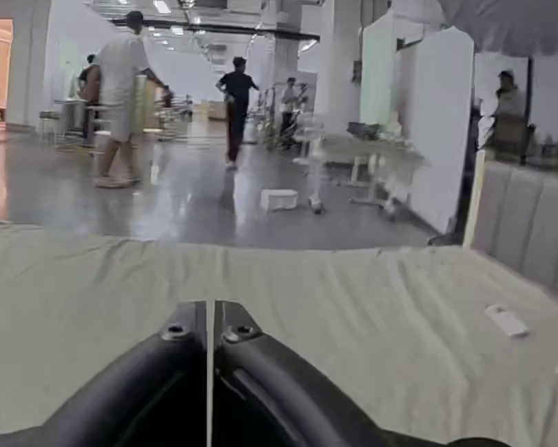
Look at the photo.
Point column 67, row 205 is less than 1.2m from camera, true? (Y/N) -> N
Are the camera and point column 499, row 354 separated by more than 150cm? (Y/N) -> N
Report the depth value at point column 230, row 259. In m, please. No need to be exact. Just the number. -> 1.20
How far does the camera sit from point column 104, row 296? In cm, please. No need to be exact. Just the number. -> 86
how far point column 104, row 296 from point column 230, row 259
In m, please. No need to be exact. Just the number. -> 0.44
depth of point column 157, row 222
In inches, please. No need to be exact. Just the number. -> 117
